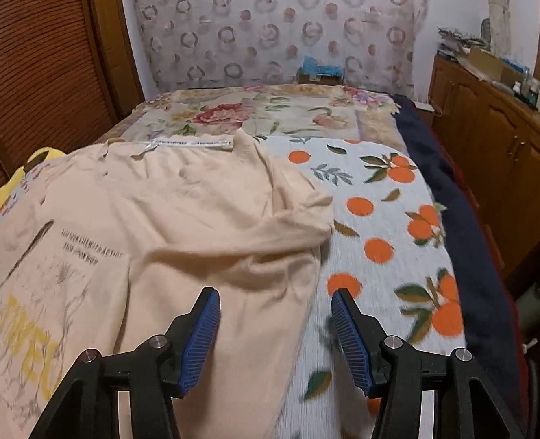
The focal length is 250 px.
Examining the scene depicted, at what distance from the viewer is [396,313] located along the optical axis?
0.435 feet

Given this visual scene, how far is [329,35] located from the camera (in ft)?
4.613

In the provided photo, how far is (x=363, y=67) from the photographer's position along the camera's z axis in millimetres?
1516

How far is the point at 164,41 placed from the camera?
5.072 ft

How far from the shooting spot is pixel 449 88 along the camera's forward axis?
4.005ft

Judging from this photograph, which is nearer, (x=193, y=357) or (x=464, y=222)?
(x=193, y=357)

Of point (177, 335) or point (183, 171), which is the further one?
point (183, 171)

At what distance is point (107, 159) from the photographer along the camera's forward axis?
0.248 metres

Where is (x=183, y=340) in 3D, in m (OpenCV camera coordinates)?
(-0.030, 0.042, 0.078)

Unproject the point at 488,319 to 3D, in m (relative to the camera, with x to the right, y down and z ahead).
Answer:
(0.427, 0.194, 0.332)

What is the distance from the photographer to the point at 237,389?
10.6 cm

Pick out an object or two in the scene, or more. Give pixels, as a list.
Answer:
- wooden slatted wardrobe door (33, 75)
- orange-print blanket (379, 238)

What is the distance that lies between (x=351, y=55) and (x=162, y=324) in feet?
6.330

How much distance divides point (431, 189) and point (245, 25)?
1.671m

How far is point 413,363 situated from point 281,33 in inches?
76.65

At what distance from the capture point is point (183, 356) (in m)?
0.071

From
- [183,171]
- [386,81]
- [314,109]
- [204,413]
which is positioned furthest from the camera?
[386,81]

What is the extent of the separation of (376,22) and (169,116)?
1.487 meters
